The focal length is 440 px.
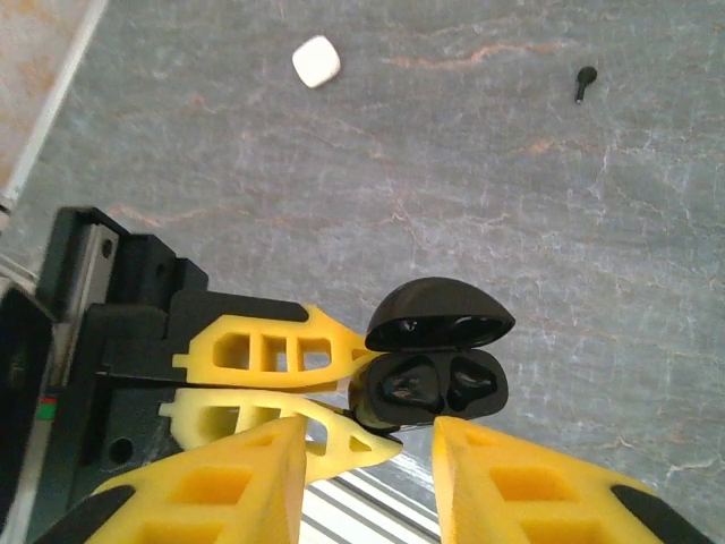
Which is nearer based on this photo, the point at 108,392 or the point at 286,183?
the point at 108,392

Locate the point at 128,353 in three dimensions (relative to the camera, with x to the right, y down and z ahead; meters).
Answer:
(-0.064, 0.023, 0.117)

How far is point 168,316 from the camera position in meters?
0.123

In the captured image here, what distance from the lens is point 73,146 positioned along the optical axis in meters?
0.537

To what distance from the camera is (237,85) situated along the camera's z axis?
0.496 metres

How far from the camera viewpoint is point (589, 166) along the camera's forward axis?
0.414 meters

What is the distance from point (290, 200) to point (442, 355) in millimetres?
368

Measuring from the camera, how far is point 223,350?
0.422 feet

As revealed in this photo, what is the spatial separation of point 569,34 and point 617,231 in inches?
7.80

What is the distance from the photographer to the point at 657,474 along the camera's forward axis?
1.256 ft

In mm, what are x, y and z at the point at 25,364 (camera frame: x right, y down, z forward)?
(-80, 23, 103)

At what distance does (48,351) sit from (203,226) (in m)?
0.400

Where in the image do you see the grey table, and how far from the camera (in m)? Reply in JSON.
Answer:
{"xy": [510, 204], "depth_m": 0.426}

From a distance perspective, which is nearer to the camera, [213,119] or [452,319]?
[452,319]

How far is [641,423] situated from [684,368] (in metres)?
0.061

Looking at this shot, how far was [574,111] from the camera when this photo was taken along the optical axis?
420 millimetres

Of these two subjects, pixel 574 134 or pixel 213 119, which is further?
pixel 213 119

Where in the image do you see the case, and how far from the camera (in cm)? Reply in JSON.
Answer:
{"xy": [437, 382], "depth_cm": 12.8}

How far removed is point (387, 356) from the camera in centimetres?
12.9
